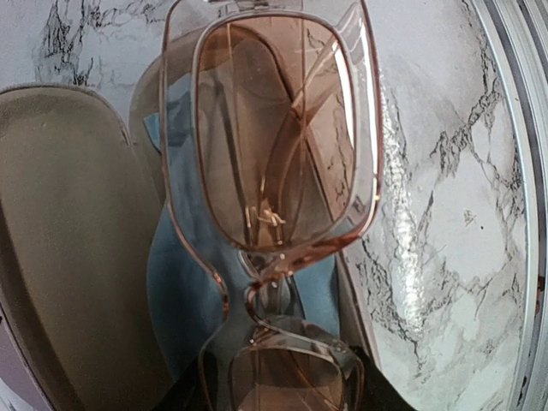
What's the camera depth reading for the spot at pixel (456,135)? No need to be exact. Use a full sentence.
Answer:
Relative to the camera, the spot at pixel (456,135) sits at a depth of 102 millimeters.
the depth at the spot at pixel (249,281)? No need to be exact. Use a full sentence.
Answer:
Looking through the camera, the spot at pixel (249,281) is about 80 millimeters away.
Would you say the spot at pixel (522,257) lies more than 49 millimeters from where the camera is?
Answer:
Yes
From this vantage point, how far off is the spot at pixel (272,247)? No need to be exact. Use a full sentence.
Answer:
The distance from the camera to the spot at pixel (272,247) is 78 millimeters.
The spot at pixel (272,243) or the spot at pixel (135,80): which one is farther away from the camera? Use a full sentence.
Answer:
Of the spot at pixel (272,243) and the spot at pixel (135,80), the one sitting further away is the spot at pixel (135,80).
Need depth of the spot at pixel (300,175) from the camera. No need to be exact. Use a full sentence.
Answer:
The spot at pixel (300,175) has a depth from the camera of 76 millimeters.
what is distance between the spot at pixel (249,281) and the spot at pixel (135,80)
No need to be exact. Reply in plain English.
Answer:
Straight-line distance, the spot at pixel (249,281) to the spot at pixel (135,80): 96 millimeters.
